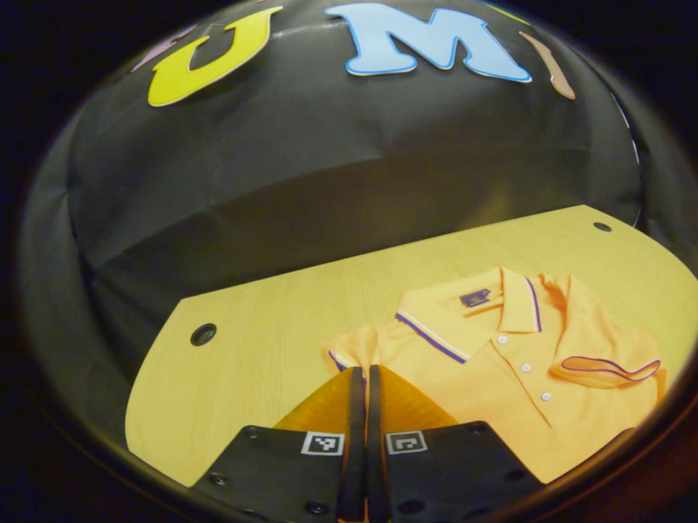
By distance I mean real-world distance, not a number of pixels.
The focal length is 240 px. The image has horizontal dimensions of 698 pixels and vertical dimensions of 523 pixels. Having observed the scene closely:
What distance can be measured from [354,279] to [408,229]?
0.16m

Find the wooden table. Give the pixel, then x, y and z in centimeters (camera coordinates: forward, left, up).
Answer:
(248, 363), at (24.3, 12.7, -14.1)

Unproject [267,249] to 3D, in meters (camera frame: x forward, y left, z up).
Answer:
(0.418, 0.154, 0.026)

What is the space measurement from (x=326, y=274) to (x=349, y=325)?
5.42 inches

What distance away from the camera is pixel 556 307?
183 mm

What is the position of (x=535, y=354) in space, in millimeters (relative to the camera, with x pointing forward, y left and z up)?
(152, -177, -100)

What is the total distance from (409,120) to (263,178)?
0.27m

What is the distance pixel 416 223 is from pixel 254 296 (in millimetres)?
327

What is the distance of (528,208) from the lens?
1.321 ft

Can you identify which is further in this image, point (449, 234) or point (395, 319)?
point (449, 234)

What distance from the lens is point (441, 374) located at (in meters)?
0.18

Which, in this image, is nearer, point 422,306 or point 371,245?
point 422,306

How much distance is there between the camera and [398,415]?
0.265ft

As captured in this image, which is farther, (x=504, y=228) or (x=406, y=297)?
(x=504, y=228)

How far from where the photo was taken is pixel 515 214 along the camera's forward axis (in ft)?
1.34

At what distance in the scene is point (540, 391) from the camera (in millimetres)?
114

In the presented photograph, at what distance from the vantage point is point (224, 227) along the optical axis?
38.8 cm

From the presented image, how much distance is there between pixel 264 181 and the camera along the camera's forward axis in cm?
35.5
